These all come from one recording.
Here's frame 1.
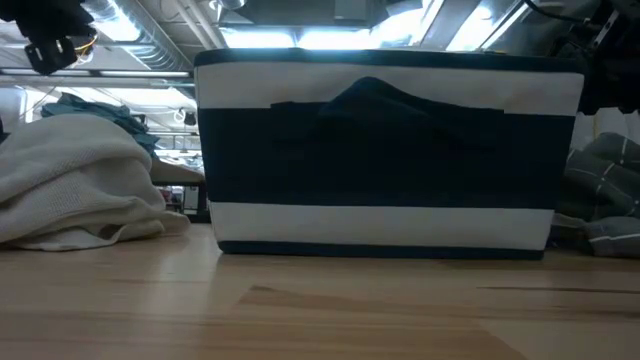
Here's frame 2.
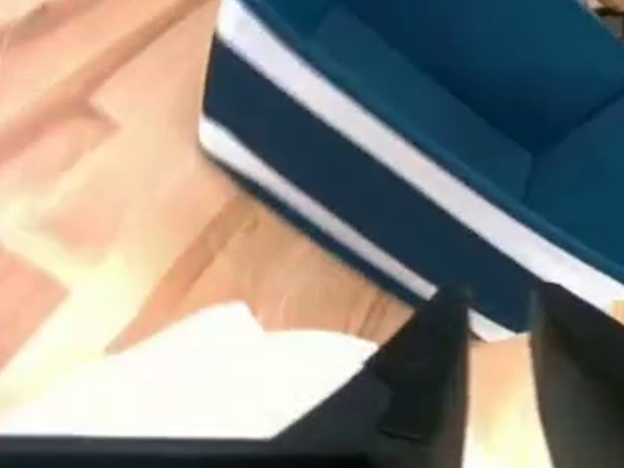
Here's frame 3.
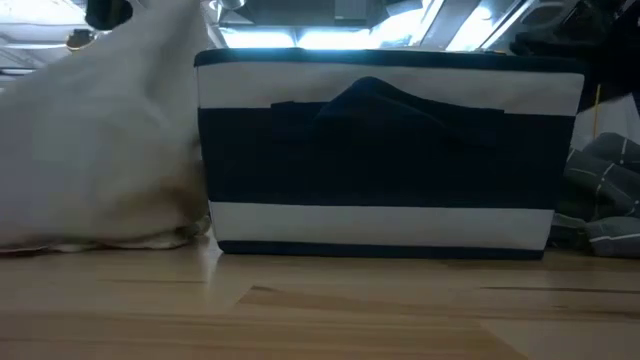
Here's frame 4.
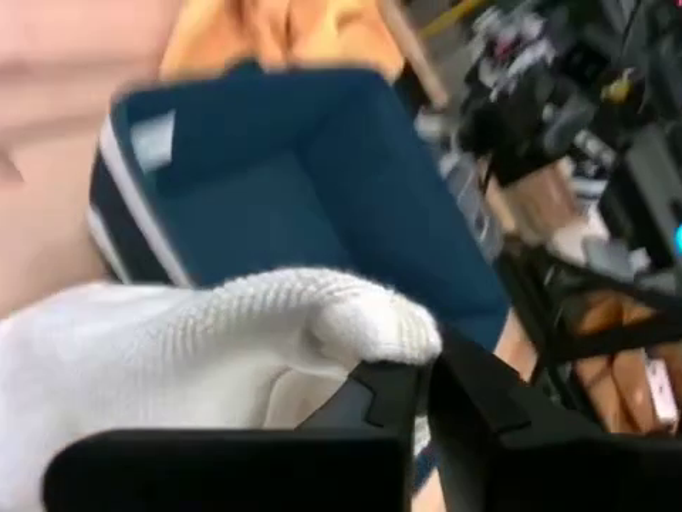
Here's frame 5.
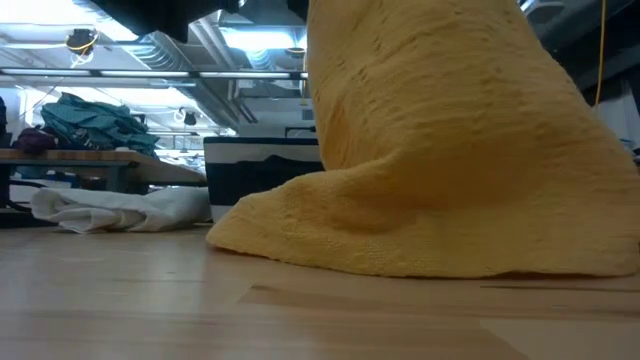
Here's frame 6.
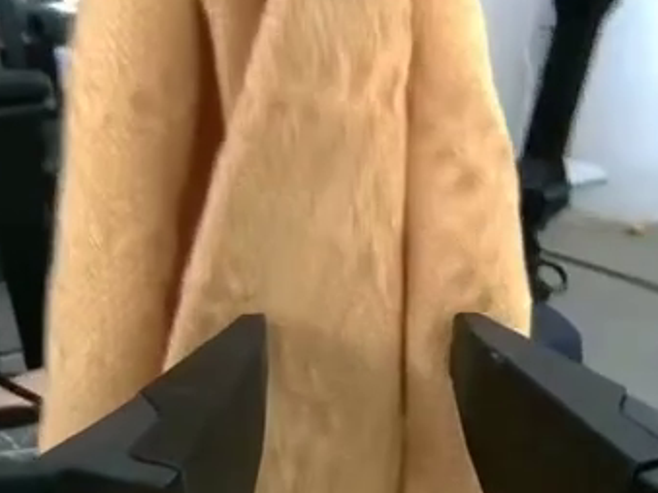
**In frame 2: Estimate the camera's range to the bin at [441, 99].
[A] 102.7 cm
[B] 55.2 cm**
[B]

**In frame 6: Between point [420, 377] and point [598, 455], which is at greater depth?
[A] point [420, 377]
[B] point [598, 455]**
[A]

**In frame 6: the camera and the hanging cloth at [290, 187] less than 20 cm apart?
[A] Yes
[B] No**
[A]

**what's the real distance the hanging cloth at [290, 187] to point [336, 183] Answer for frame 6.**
0.8 cm

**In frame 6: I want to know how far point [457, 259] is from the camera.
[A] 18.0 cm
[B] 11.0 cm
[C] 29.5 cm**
[B]

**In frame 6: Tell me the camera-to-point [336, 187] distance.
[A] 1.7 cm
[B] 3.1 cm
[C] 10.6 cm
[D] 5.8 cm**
[C]

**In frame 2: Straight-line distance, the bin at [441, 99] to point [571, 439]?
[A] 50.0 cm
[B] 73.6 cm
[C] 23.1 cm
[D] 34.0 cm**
[A]

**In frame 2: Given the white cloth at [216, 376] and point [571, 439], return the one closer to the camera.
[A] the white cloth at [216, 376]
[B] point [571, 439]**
[B]

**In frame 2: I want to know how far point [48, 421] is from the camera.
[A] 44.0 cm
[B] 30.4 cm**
[B]

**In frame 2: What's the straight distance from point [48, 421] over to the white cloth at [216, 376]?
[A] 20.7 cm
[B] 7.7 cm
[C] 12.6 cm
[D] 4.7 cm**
[B]

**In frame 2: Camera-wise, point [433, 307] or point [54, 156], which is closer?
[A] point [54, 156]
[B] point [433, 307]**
[B]

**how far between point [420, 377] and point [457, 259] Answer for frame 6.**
2.1 cm

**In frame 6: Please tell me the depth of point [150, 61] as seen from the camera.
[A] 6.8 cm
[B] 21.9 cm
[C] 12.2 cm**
[C]

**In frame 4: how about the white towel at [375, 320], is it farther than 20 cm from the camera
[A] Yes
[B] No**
[B]

